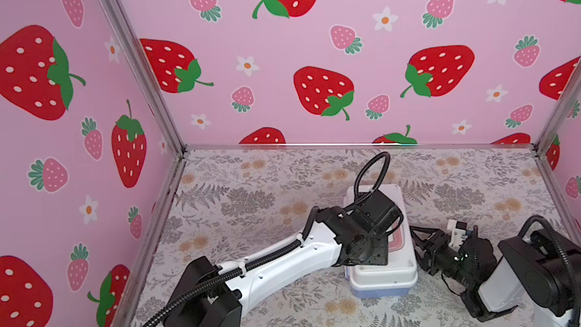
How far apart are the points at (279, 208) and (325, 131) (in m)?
0.303
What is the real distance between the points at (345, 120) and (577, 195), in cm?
71.7
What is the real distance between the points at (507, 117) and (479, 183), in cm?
23.7
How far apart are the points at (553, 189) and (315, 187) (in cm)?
74.2
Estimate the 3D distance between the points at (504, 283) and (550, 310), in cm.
12.5
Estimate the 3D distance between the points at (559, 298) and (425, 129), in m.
0.771
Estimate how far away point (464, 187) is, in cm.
113.7
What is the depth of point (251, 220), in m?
1.066
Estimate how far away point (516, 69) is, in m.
1.063
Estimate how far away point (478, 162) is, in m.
1.208
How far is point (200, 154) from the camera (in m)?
1.229
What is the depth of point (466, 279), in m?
0.835
